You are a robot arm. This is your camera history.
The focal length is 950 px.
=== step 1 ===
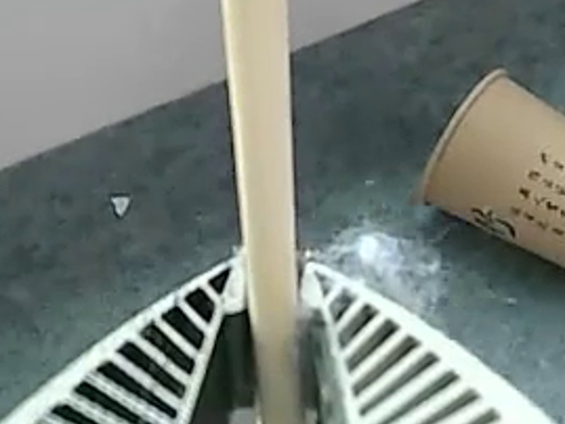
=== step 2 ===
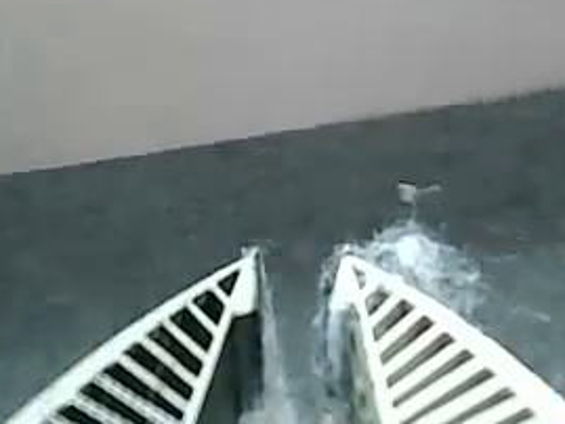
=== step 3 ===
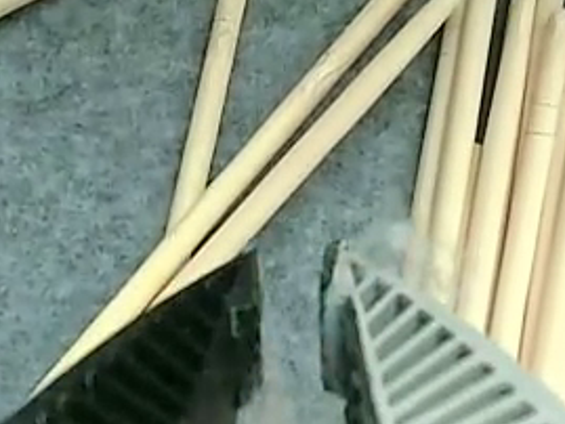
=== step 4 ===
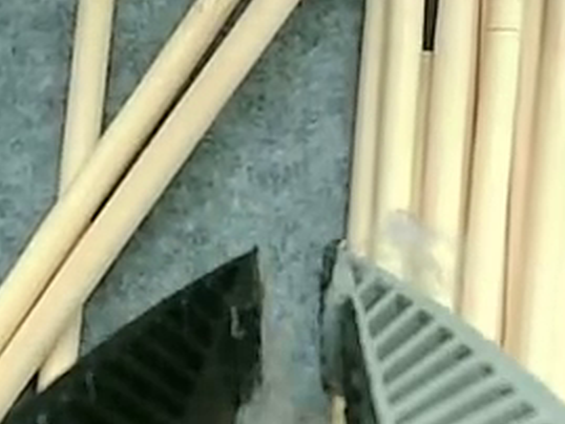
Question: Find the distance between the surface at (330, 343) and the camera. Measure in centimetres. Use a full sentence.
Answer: Measured from the camera, the surface at (330, 343) is 12.5 cm away.

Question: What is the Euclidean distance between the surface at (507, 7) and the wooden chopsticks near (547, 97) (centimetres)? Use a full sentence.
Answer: The direct distance between the surface at (507, 7) and the wooden chopsticks near (547, 97) works out to 1.5 cm.

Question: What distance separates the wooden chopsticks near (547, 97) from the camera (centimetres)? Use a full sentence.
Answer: The camera is separated from the wooden chopsticks near (547, 97) by 13.9 cm.

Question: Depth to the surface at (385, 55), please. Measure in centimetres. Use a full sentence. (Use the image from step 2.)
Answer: The estimated depth of the surface at (385, 55) from the camera is 52.8 cm.

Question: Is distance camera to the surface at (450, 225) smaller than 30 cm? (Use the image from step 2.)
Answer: nope

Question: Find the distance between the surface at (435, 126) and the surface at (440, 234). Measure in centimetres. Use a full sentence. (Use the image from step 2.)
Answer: Going straight from the surface at (435, 126) to the surface at (440, 234) covers 7.4 cm.

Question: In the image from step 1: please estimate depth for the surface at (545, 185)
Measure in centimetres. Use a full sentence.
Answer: The distance between the lens and the surface at (545, 185) is 41.0 cm.

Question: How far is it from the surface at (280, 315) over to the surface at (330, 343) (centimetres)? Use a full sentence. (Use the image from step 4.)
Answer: The estimated distance from the surface at (330, 343) to the surface at (280, 315) is 2.2 cm.

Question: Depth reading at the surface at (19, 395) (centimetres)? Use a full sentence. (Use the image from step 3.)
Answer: From where the picture was taken, the surface at (19, 395) is about 17.7 cm away.

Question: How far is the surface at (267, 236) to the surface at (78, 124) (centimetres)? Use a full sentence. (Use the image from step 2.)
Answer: The direct distance between the surface at (267, 236) and the surface at (78, 124) works out to 12.9 cm.

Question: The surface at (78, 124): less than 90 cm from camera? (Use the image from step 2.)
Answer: yep

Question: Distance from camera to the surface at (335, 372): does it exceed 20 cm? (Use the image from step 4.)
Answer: nope

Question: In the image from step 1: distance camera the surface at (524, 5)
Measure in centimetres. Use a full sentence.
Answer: The camera depth at the surface at (524, 5) is 55.2 cm.

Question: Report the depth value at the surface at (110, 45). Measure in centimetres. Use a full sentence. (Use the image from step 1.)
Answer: From where the picture was taken, the surface at (110, 45) is about 52.5 cm away.

